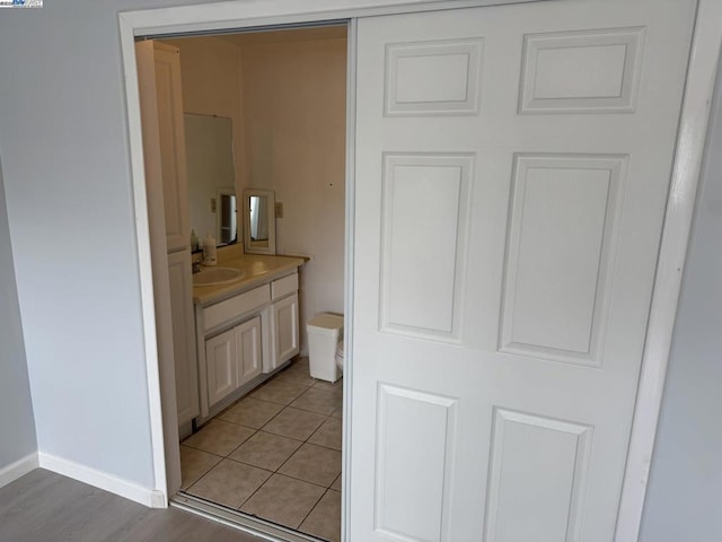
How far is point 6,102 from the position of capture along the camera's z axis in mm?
2125

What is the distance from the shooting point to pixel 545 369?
1461 millimetres

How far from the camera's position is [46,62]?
6.54 ft

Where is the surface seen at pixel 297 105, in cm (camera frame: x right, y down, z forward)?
(-46, -119, 355)

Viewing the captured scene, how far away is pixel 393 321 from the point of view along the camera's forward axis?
164cm

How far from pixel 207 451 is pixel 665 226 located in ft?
7.78

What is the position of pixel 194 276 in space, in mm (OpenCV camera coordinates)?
(-1065, 33, 3146)

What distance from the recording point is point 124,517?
7.08ft

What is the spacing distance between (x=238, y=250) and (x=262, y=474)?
178 cm

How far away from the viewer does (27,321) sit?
7.71 feet

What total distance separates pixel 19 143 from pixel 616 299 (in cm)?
242

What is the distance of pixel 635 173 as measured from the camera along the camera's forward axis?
1282 mm

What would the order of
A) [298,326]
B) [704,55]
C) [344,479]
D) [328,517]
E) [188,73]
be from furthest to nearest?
1. [298,326]
2. [188,73]
3. [328,517]
4. [344,479]
5. [704,55]

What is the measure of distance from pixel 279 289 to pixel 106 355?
135 centimetres

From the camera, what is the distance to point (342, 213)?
361 centimetres

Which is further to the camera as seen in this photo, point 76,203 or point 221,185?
point 221,185

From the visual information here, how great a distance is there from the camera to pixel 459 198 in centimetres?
148

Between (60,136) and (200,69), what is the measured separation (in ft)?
4.72

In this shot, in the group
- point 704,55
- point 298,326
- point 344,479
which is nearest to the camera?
point 704,55

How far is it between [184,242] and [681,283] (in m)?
2.15

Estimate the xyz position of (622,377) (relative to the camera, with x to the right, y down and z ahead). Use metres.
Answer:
(0.74, 0.30, 1.39)

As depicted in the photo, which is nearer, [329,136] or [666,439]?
[666,439]

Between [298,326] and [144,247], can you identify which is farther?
[298,326]
